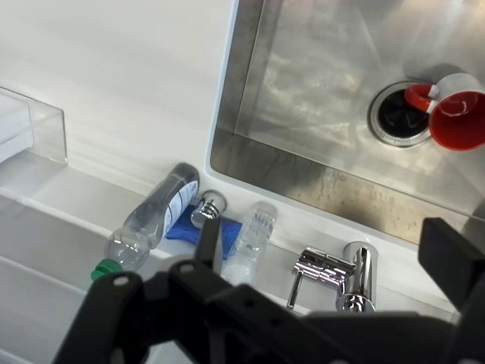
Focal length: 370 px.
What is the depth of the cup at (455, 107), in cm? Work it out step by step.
Real size ≈ 11.0 cm
Endpoints: (438, 82), (482, 145)
Size in the image = sqrt((482 - 438)^2 + (145 - 82)^2) = 77 px
Depth = focal length * real size / size in the image = 370 * 11.0 / 77 = 52.9 cm
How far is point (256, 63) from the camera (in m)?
0.651
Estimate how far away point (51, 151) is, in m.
0.655
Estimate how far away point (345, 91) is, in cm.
63.7
